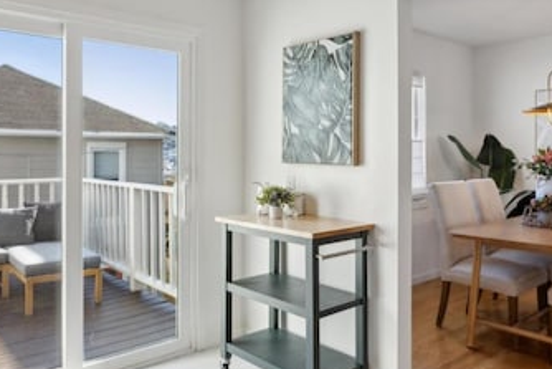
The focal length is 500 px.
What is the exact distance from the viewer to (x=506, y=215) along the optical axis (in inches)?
186

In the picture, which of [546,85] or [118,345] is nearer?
[118,345]

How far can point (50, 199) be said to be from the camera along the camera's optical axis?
2.63 m

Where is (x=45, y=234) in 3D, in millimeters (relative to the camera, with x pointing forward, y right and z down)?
(2635, -1210, 258)

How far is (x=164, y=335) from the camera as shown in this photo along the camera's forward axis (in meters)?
3.14

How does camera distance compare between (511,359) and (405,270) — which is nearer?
(405,270)

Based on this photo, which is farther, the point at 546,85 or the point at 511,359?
the point at 546,85

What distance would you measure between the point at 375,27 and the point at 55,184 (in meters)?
1.85

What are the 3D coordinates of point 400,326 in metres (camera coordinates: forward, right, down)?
(2.53, 0.61, 0.70)

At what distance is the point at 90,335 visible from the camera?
2803 mm

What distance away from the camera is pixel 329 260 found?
2852mm

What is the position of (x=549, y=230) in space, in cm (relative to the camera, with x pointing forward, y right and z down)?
(341, 182, 30)

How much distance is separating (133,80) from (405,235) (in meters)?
1.75

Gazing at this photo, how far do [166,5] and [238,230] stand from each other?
4.59 ft

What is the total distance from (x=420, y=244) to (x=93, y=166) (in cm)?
329

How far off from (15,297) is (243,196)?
1470 mm

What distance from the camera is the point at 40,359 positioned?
105 inches

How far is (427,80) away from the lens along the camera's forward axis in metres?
4.94

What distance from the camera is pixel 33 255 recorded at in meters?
2.63

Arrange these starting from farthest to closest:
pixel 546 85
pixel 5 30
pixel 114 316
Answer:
pixel 546 85 → pixel 114 316 → pixel 5 30

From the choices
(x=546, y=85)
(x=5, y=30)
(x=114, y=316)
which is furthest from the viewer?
(x=546, y=85)

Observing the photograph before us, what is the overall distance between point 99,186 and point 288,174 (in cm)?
110

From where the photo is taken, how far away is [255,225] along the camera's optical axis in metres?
2.68
